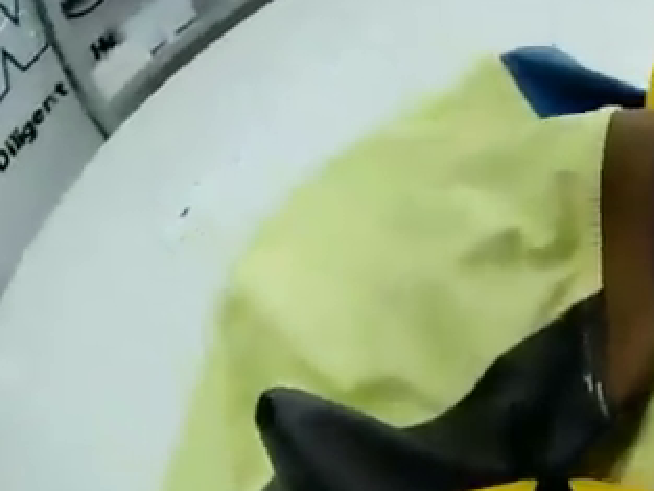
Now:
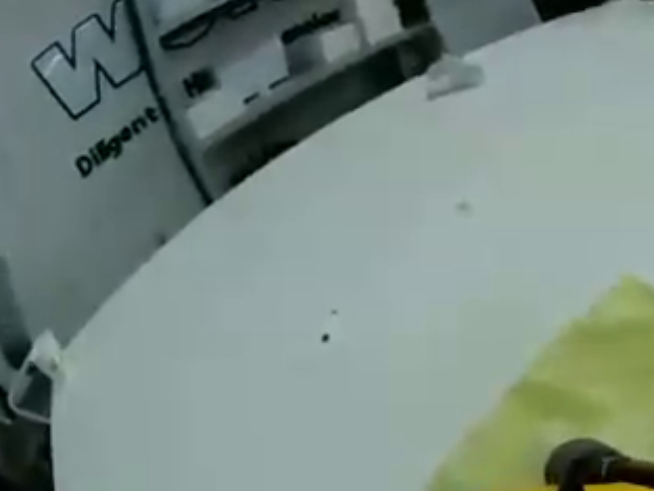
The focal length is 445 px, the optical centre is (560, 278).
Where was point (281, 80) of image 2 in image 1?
[187, 23]
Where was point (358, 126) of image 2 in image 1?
[252, 24]
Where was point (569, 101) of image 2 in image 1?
out of view
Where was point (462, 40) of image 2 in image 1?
out of view
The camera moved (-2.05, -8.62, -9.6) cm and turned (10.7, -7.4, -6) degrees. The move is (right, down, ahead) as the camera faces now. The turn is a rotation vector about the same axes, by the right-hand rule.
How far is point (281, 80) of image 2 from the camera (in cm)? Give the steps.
Same point in image 1: (187, 23)
Lens distortion: too large to triangulate
Estimated depth ≈ 173.7 cm
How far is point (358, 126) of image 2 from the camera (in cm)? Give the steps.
Same point in image 1: (252, 24)
Lens distortion: too large to triangulate
Estimated depth ≈ 82.0 cm
